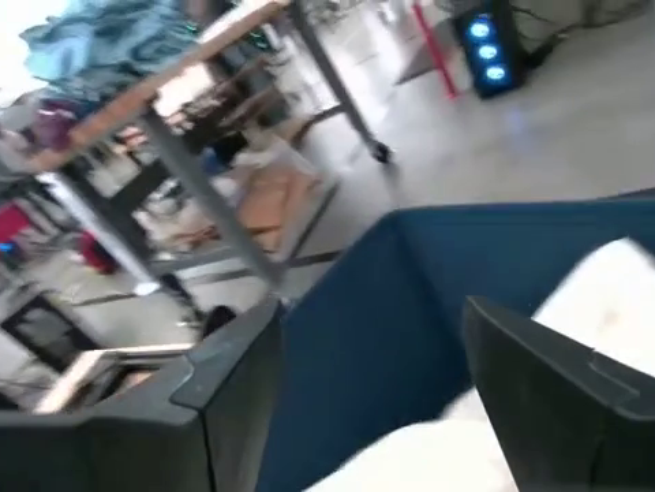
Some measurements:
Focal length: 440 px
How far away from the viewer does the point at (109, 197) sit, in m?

Its depth is about 1.817m.

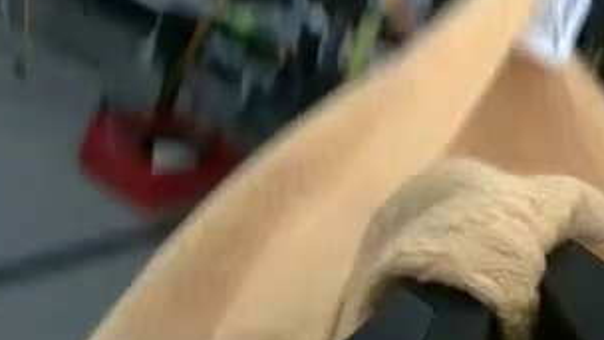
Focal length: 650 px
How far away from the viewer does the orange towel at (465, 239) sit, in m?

Its depth is about 0.082m.

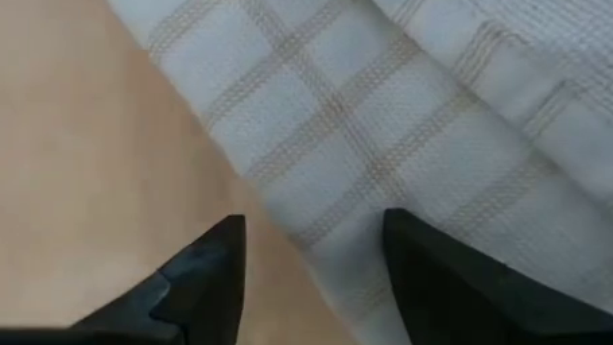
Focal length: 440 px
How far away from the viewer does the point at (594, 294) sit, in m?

Its depth is about 0.091m.

